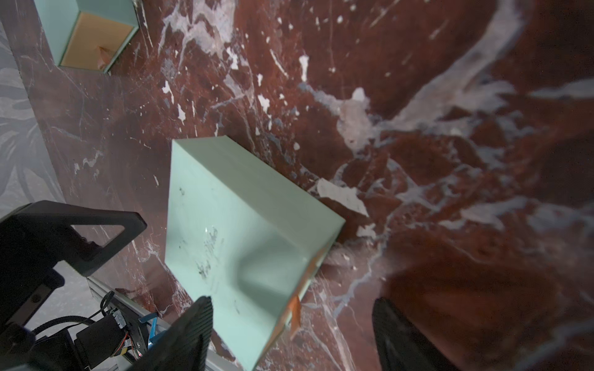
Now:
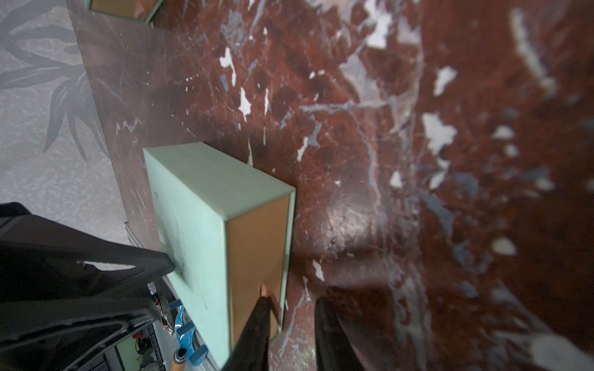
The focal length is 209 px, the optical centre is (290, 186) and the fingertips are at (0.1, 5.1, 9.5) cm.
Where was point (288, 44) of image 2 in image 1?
[198, 73]
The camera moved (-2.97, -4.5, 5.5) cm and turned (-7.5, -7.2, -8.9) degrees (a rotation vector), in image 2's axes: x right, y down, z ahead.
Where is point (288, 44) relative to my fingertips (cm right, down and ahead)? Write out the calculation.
Same point in image 1: (198, 73)
Lens distortion: small
Corrected for the turn = (198, 73) rotated by (7.5, 7.2, 8.9) degrees = (242, 29)
Parallax in x = 242 - 288 = -46 px
Pixels from centre = 242 - 290 = -48 px
Depth = (focal length * move right - pixels from centre * move ahead) / parallax = (209 * (-2.97) - (-48) * 5.5) / (-46) = (-620.73 - (-264)) / (-46) = -356.73 / (-46) = 7.8 cm
Right of the camera ≈ -0.1 cm
Down from the camera ≈ -4.9 cm
Offset = (right, down, depth) - fingertips = (-0.1, -4.9, 7.8) - (0.1, 5.1, 9.5) = (-0.2, -10.0, -1.7) cm
Between the fingers? no
